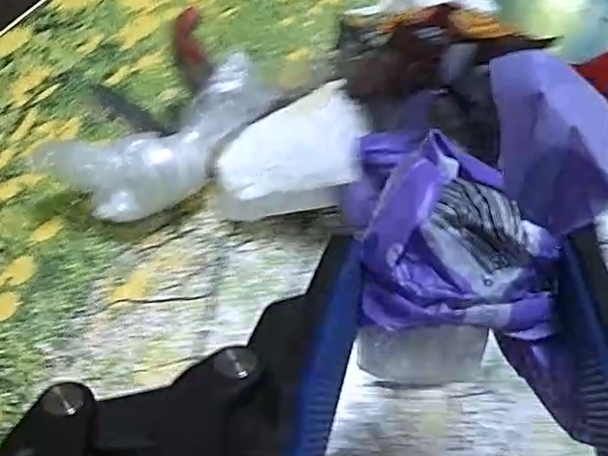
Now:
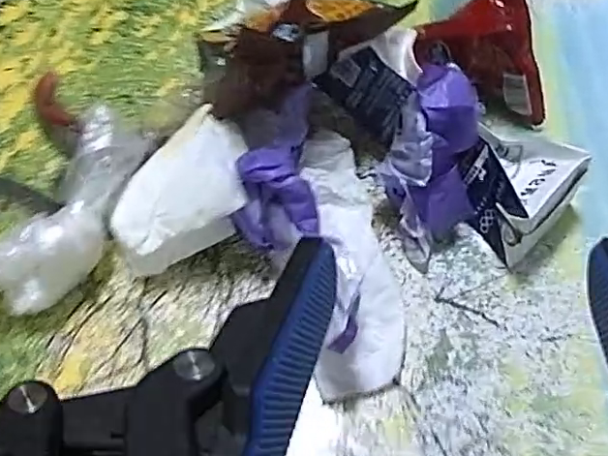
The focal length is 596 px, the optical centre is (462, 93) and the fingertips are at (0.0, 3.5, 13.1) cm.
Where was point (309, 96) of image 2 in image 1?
[433, 100]
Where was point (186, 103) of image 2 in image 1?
[319, 73]
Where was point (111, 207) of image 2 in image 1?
[222, 148]
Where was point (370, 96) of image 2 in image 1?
[489, 116]
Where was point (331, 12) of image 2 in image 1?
[473, 28]
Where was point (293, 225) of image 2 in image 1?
[396, 212]
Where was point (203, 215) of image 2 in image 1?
[311, 180]
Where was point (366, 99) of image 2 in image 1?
[485, 118]
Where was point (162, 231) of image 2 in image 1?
[267, 184]
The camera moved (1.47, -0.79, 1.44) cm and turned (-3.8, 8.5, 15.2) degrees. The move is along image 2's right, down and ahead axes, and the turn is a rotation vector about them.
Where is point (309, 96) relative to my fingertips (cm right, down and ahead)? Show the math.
In image 1: (433, 100)
Lens distortion: too large to triangulate
Depth by eye ≈ 25.1 cm
Right of the camera ≈ -6.6 cm
Down from the camera ≈ 0.1 cm
Offset = (right, down, depth) - fingertips = (-6.6, 0.1, 25.1) - (0.0, 3.5, 13.1) = (-6.6, -3.4, 12.0) cm
Between the fingers? no
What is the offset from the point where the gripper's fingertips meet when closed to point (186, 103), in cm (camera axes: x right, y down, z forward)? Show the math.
In image 1: (319, 73)
Lens distortion: too large to triangulate
Depth by eye ≈ 27.9 cm
Right of the camera ≈ -14.0 cm
Down from the camera ≈ 0.5 cm
Offset = (right, down, depth) - fingertips = (-14.0, 0.5, 27.9) - (0.0, 3.5, 13.1) = (-14.0, -3.0, 14.8) cm
Between the fingers? no
